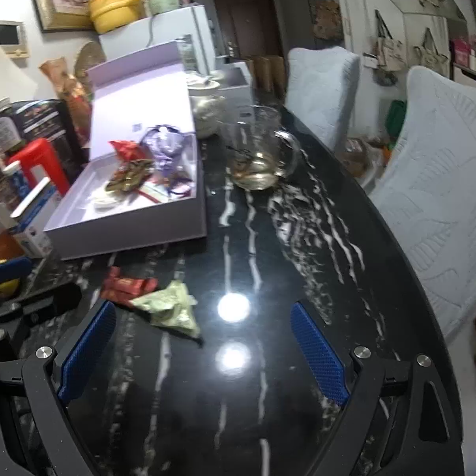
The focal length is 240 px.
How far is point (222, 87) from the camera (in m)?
0.523
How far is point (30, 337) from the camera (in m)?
0.229
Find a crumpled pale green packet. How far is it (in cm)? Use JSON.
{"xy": [169, 310], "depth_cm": 20.6}
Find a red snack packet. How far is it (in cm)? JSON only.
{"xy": [128, 286], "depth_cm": 24.9}
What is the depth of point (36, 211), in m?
0.336
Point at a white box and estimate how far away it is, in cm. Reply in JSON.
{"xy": [129, 239], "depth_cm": 30.4}
